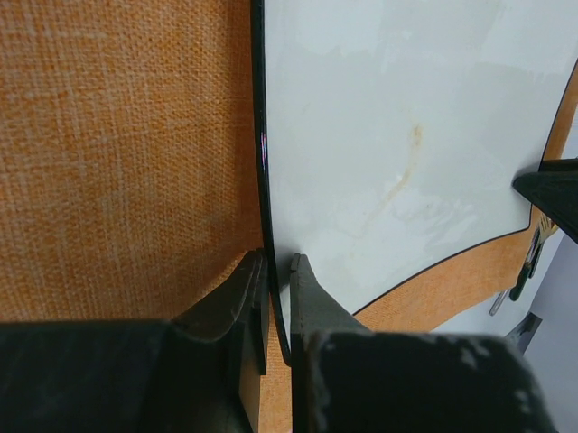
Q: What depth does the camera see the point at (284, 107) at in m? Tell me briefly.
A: Somewhere near 0.124m.
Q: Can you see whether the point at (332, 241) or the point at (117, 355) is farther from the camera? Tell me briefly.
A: The point at (332, 241) is farther.
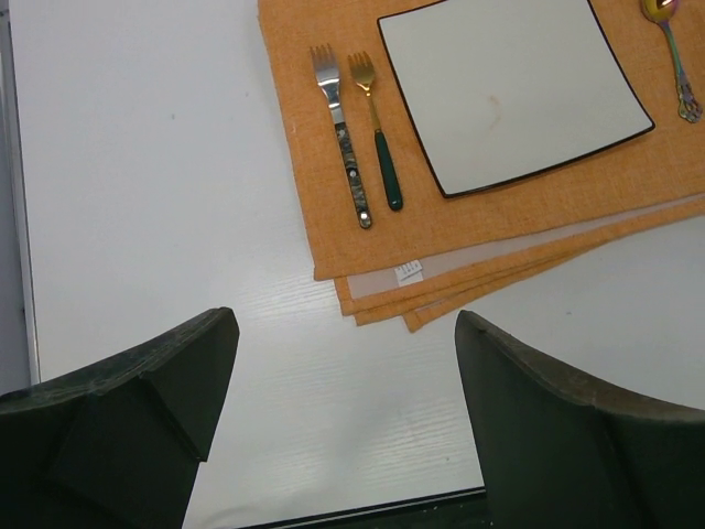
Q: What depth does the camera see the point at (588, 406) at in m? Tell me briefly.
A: Somewhere near 0.068m.
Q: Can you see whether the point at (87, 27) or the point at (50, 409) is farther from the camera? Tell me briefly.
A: The point at (87, 27) is farther.
